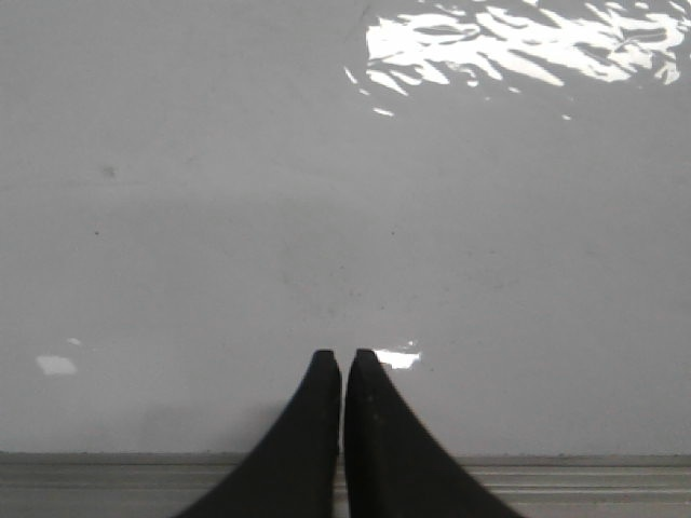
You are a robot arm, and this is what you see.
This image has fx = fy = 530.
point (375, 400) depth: 9.0 cm
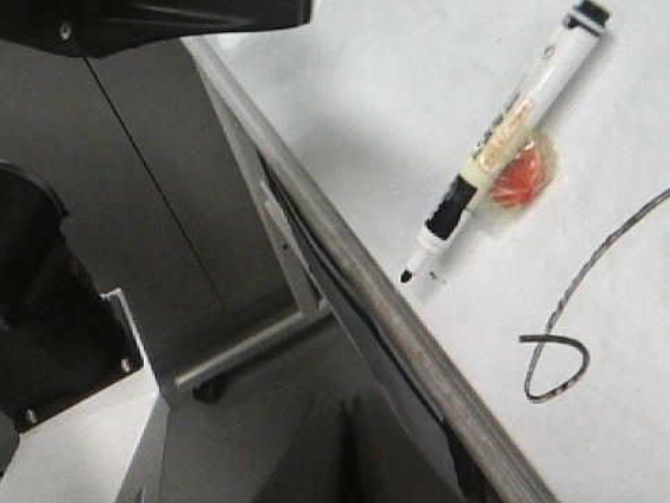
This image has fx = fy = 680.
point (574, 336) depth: 26.5 cm
